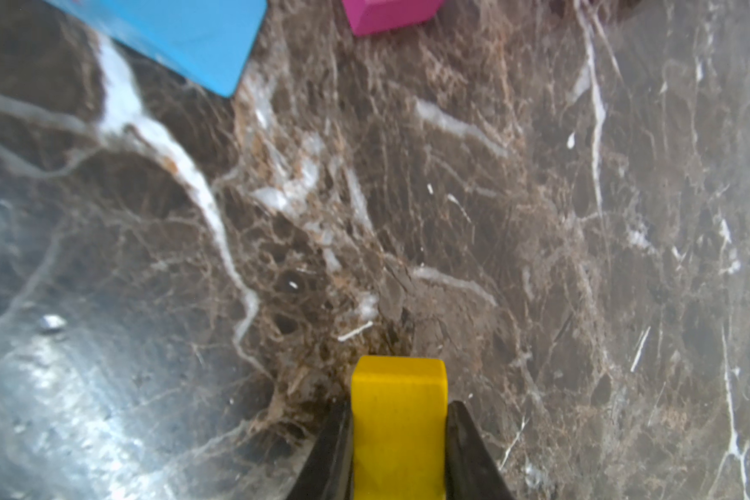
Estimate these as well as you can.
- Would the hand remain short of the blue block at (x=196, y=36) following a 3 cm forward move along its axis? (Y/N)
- N
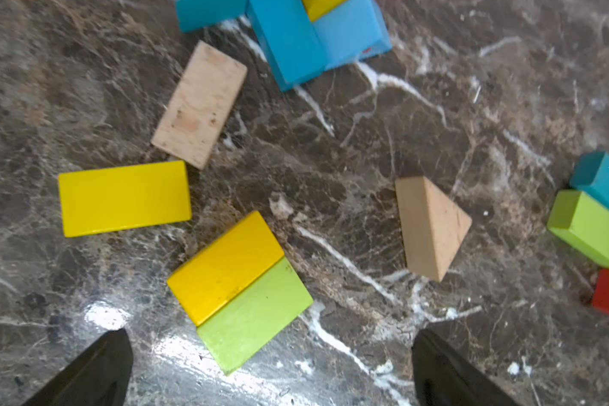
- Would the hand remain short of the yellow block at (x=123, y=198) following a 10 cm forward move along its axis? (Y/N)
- N
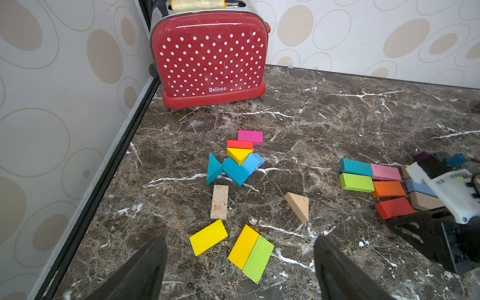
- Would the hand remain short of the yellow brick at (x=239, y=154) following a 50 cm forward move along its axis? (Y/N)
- N
